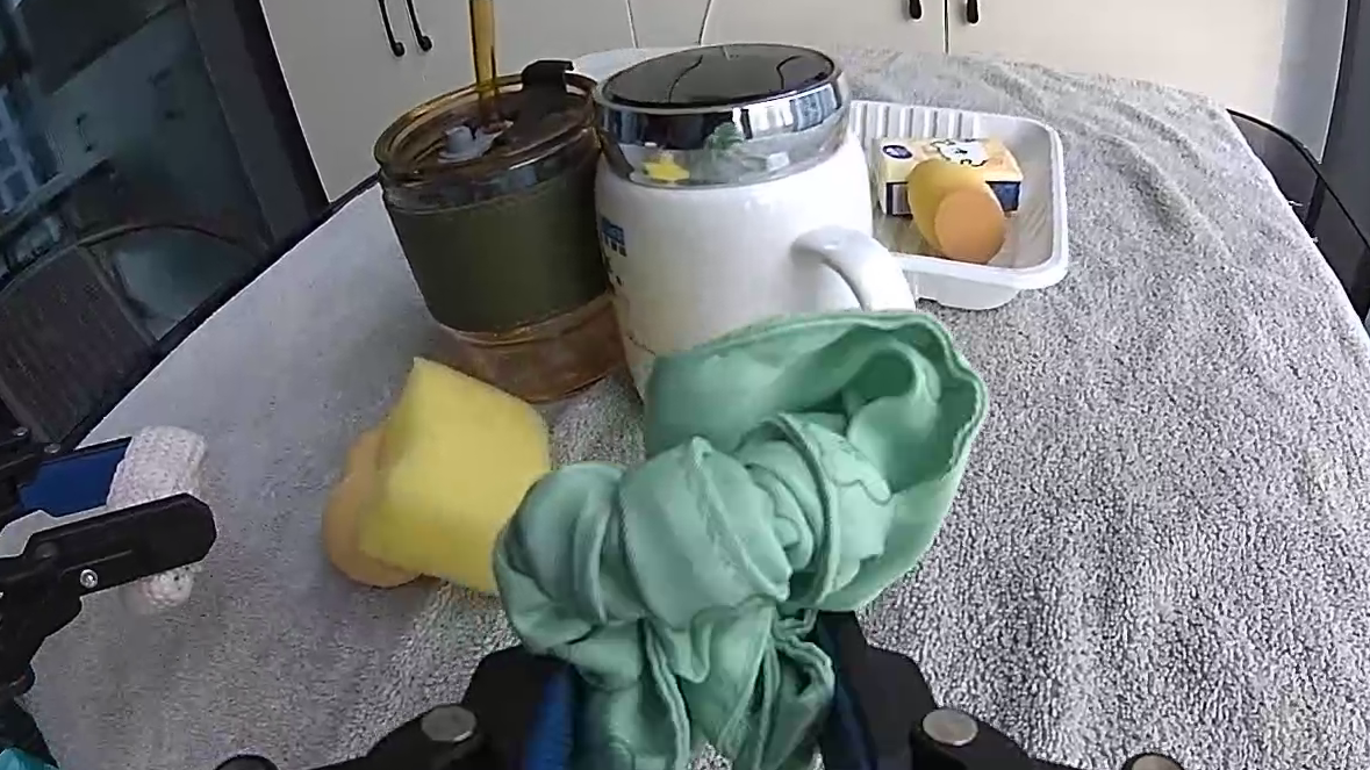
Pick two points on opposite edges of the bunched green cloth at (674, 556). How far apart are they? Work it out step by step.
Actual size ~ 4.3 cm
Edge pixels: (534, 484), (814, 629)
Size in the image = sqrt((814 - 534)**2 + (629 - 484)**2) = 315 px
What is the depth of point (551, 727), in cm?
8.2
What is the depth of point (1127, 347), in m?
0.257
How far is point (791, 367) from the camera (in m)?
0.095
